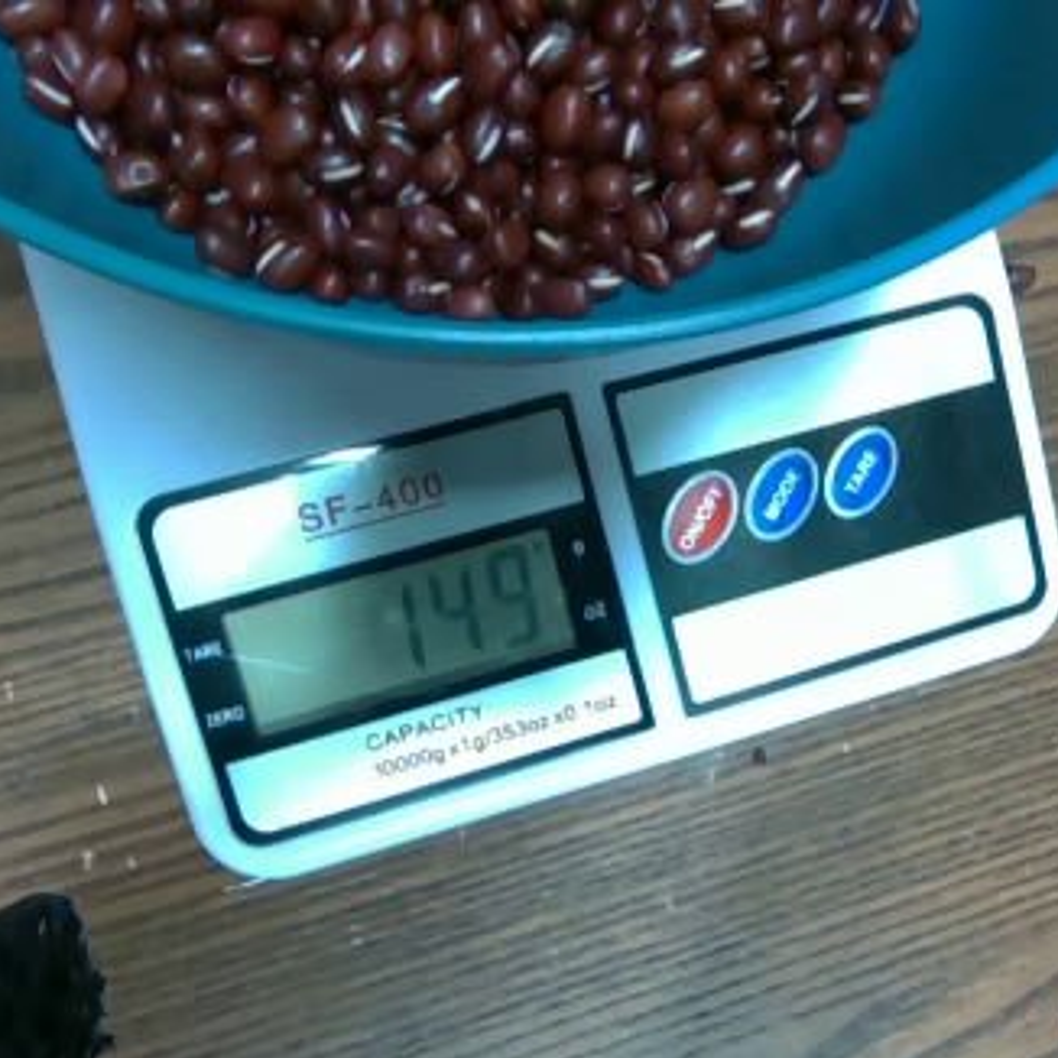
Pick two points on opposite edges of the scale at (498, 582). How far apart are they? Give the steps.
Real size ≈ 15.1 cm
Edge pixels: (113, 576), (1016, 332)
Size in pixels = sqrt((1016 - 113)^2 + (576 - 332)^2) = 935 px
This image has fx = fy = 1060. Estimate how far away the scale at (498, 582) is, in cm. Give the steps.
Depth = focal length * real size / size in pixels = 1060 * 15.1 / 935 = 17.1 cm
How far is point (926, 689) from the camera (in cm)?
19.6
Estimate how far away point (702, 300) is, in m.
0.14
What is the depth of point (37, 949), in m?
0.09
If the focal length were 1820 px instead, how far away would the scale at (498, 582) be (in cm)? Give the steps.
Depth = focal length * real size / size in pixels = 1820 * 15.1 / 935 = 29.4 cm
